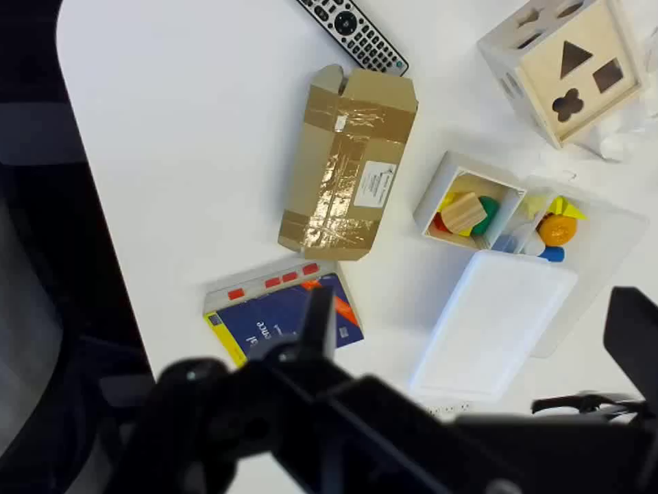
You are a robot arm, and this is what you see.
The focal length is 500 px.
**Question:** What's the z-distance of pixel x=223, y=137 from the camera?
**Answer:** 76cm.

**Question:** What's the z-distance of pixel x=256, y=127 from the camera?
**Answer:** 76cm.

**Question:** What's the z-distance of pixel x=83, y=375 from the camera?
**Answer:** 120cm.

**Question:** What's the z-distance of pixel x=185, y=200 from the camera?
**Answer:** 82cm.

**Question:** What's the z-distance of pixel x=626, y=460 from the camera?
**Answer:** 8cm.

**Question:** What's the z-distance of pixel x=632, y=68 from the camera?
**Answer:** 61cm.

